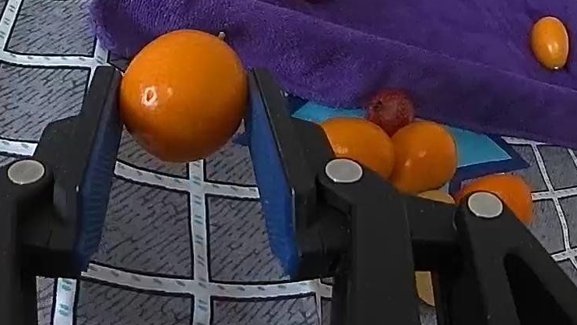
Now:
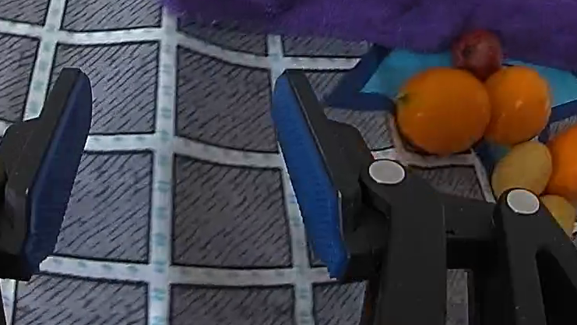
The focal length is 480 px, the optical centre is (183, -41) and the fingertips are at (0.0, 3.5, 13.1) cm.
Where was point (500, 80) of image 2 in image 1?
[408, 134]
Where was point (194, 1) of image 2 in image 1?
[124, 37]
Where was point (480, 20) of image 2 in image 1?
[396, 79]
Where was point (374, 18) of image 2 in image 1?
[290, 70]
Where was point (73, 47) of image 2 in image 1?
[14, 66]
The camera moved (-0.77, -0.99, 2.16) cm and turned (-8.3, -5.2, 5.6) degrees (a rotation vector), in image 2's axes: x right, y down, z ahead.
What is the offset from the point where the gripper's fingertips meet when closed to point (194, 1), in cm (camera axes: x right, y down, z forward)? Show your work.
Match in image 1: (124, 37)
Lens distortion: small
Corrected for the turn = (124, 37) rotated by (8.3, 5.2, -5.6) degrees = (173, -30)
Disparity in y = -30 - 1 = -31 px
Pixels from centre = -30 - (-41) = 11 px
Depth = (focal length * move down - pixels from centre * move ahead) / disparity = (480 * (-0.99) - 11 * 2.16) / (-31) = (-475.2 - 23.76) / (-31) = -498.96 / (-31) = 16.1 cm
Right of the camera = (x - centre x) * depth / focal length = (194 - 183) * 16.1 / 480 = 0.4 cm
Down from the camera = (y - centre y) * depth / focal length = (1 - (-41)) * 16.1 / 480 = 1.4 cm
From the fingertips = (right, down, depth) - fingertips = (0.4, 1.4, 16.1) - (0.0, 3.5, 13.1) = (0.4, -2.1, 3.0) cm
Between the fingers? no
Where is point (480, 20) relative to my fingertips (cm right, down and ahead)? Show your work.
Match in image 1: (396, 79)
Lens distortion: large, but it mostly cancels out here
Corrected for the turn = (396, 79) rotated by (8.3, 5.2, -5.6) degrees = (453, -13)
Disparity in y = -13 - 20 = -33 px
Pixels from centre = -13 - (-41) = 28 px
Depth = (focal length * move down - pixels from centre * move ahead) / disparity = (480 * (-0.99) - 28 * 2.16) / (-33) = (-475.2 - 60.48) / (-33) = -535.68 / (-33) = 16.2 cm
Right of the camera ~ 11.7 cm
Down from the camera ~ 2.4 cm
From the fingertips = (right, down, depth) - fingertips = (11.7, 2.4, 16.2) - (0.0, 3.5, 13.1) = (11.7, -1.1, 3.1) cm
Between the fingers? no
